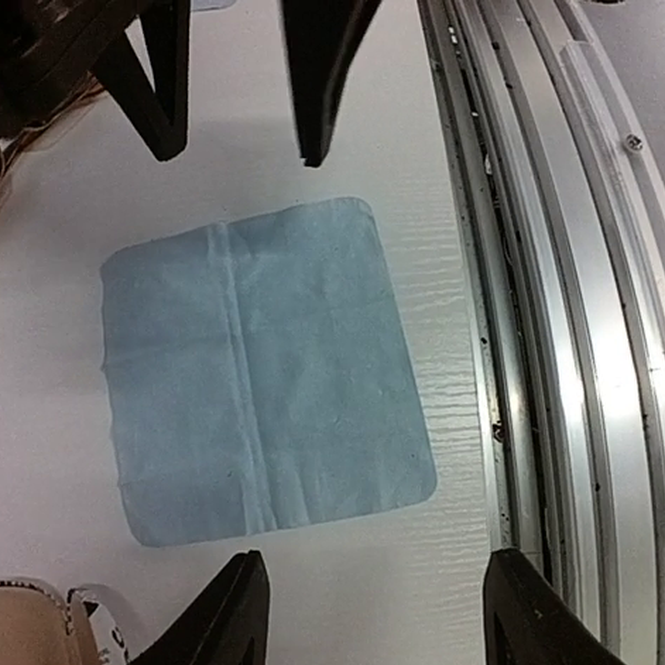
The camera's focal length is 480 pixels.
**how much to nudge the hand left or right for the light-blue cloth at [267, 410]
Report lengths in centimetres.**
The TCP must translate sideways to align with the light-blue cloth at [267, 410], by 4.5 centimetres to the left.

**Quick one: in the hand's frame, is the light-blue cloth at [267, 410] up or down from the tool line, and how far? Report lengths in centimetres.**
The up/down offset of the light-blue cloth at [267, 410] from the tool axis, in the end effector's frame, is 2.5 centimetres down.

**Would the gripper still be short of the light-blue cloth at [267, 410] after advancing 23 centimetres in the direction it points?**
Nope

